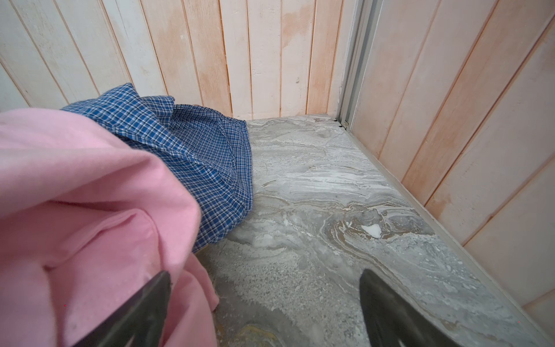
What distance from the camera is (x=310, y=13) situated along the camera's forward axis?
381mm

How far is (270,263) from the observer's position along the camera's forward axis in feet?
0.661

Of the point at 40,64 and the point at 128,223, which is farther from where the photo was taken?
the point at 40,64

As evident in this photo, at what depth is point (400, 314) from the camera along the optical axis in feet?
0.226

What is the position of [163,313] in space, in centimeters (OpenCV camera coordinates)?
(-4.4, 5.9, 8.6)

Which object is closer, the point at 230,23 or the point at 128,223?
the point at 128,223

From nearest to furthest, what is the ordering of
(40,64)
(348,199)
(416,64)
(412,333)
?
(412,333) → (348,199) → (416,64) → (40,64)

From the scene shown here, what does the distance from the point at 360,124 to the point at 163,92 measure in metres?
0.455

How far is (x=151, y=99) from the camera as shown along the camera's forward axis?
0.691 feet

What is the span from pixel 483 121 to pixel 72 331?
1.273 ft

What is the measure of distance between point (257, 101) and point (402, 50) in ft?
0.949

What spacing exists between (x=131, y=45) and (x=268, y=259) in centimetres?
44.4

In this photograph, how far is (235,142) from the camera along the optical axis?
36.3 centimetres

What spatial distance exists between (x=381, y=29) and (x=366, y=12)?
4.3 centimetres

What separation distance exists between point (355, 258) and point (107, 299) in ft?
0.673

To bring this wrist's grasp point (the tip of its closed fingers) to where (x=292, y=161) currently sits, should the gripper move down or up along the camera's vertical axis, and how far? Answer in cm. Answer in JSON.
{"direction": "up", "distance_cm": 6.5}

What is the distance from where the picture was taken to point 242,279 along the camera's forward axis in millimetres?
191

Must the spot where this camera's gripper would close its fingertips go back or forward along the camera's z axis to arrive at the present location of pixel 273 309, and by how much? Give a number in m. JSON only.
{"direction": "forward", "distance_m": 0.077}

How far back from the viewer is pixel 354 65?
41.7 centimetres

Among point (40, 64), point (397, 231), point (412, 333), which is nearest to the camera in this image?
point (412, 333)

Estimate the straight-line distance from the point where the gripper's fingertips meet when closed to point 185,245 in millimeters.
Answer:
46

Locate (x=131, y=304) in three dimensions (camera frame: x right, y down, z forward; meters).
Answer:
(-0.048, 0.046, 0.070)

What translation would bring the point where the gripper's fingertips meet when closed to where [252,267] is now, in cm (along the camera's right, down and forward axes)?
(-1.1, 4.3, 10.5)

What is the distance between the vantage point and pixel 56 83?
1.290 ft

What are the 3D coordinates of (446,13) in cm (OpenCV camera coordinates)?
(24.3, -19.6, 25.7)

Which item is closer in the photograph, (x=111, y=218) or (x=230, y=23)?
(x=111, y=218)

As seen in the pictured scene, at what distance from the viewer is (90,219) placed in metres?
0.097
